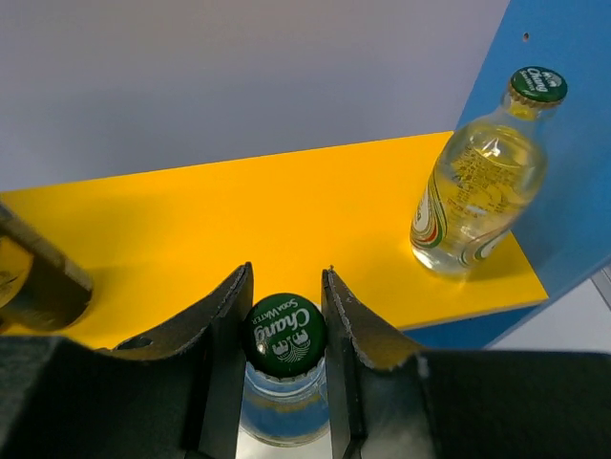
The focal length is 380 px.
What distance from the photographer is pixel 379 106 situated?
18.74 inches

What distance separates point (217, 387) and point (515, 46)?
34.3 centimetres

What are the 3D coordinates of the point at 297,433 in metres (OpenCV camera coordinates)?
(-0.003, 0.079, 0.146)

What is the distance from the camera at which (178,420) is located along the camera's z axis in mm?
60

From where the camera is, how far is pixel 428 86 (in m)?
0.462

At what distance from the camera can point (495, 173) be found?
0.711 feet

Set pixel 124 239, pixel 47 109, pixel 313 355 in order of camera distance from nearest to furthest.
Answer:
pixel 313 355 < pixel 124 239 < pixel 47 109

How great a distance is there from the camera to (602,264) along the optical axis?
0.255 m

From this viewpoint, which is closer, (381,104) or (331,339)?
(331,339)

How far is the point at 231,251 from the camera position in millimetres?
324

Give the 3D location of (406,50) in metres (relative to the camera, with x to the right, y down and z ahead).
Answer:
(0.115, -0.204, 0.417)

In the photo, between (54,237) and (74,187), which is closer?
(54,237)

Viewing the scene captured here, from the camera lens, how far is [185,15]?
0.351 metres

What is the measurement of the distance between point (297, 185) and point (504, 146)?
0.636 feet

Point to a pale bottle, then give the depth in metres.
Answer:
[284,335], 0.111 metres

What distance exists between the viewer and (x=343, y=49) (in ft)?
1.328

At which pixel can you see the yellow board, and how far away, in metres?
(191, 220), 0.341 metres

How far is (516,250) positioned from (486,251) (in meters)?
0.077

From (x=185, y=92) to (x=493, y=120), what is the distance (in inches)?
12.96
